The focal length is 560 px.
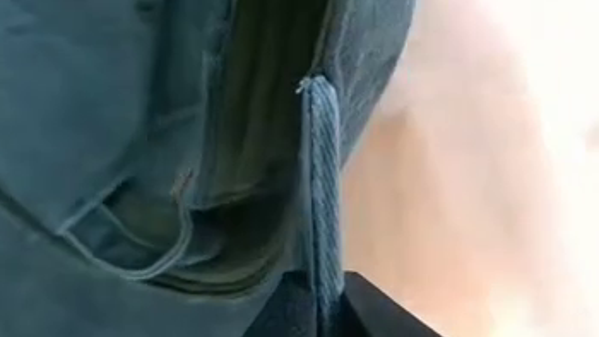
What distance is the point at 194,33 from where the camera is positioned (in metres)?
0.202

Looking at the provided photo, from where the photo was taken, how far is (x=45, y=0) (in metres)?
0.212

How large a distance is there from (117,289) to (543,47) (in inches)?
6.68

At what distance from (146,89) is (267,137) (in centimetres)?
7.1

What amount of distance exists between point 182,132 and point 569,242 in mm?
140

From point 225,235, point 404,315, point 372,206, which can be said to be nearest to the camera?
point 404,315

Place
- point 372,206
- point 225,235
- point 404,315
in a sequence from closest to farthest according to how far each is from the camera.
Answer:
point 404,315, point 225,235, point 372,206

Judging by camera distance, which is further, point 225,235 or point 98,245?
point 98,245

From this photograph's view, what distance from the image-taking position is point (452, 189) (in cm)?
19.6

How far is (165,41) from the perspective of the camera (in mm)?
207

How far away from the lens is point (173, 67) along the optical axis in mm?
205

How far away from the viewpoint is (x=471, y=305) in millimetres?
195

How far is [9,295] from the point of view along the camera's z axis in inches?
8.18

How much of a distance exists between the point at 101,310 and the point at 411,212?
11.7 cm

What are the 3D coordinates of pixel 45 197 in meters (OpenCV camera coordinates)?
(-0.095, 0.011, 0.205)

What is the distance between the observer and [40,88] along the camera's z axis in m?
0.209

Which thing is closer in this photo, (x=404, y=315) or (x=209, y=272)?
(x=404, y=315)

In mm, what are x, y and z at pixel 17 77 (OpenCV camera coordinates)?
(-106, -34, 210)

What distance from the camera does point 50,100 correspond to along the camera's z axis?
0.685 ft

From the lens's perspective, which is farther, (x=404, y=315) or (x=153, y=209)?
(x=153, y=209)

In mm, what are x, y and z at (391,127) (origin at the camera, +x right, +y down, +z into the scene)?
(32, -14, 198)

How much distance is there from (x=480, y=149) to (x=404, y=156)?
0.026 metres

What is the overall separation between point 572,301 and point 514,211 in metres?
0.037
